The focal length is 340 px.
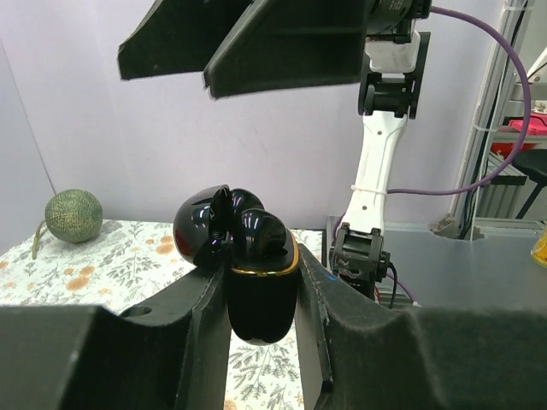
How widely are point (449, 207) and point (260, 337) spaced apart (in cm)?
78.4

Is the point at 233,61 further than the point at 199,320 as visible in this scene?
Yes

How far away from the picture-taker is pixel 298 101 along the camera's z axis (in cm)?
71.2

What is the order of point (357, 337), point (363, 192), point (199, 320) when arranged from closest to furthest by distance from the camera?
point (357, 337)
point (199, 320)
point (363, 192)

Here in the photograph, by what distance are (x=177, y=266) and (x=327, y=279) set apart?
634 mm

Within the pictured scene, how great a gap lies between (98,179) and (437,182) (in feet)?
2.744

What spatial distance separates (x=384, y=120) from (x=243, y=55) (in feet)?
1.380

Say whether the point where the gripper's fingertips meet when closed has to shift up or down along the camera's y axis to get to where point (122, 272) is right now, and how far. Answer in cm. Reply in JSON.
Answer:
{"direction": "down", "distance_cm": 11.2}

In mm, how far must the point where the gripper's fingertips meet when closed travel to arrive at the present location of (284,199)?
678

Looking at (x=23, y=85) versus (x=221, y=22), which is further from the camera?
(x=23, y=85)

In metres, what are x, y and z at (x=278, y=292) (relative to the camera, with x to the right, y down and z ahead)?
(0.004, 0.028, 0.112)

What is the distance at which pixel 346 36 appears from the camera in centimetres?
16.0

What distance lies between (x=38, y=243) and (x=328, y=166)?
2.300ft

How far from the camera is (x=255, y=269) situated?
0.110 metres

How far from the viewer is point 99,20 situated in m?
0.693

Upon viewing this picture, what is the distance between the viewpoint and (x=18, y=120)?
80.4 cm

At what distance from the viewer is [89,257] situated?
727 mm

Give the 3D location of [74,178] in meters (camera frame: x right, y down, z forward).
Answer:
(-0.514, -0.078, 0.890)

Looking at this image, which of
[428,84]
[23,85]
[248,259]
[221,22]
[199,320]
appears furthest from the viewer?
[23,85]

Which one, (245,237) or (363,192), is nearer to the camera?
(245,237)

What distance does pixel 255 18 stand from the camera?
0.133 m

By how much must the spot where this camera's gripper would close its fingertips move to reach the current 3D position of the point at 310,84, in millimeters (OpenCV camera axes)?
(22, -77, 11)

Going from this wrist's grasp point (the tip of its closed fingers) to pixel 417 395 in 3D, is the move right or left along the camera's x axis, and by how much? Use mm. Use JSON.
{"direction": "right", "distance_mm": 16}

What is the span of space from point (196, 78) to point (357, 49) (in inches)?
24.59

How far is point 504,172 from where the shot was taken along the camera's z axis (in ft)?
3.182

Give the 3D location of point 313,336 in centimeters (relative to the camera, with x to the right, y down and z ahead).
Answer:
(1.0, 2.8, 7.4)

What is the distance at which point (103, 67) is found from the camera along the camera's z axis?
2.429 ft
